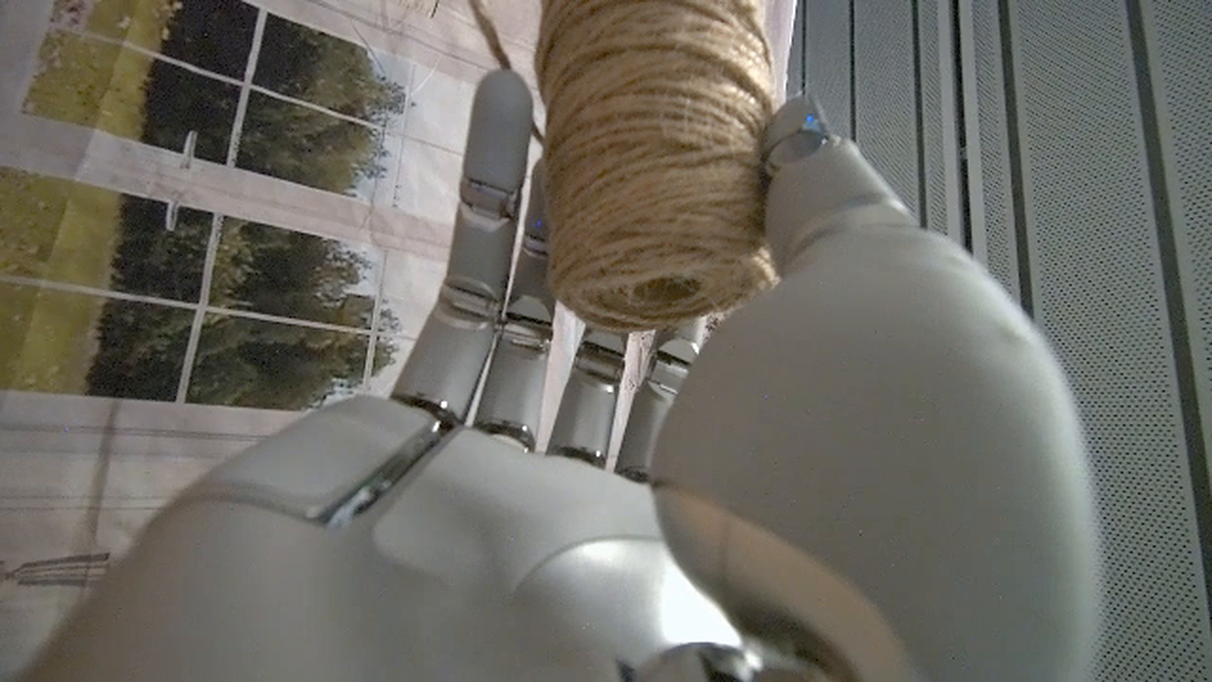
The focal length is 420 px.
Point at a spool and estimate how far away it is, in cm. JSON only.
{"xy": [654, 152], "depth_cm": 9.1}
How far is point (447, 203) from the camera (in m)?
0.45
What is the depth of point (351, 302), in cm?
40.4
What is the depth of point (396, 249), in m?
0.42
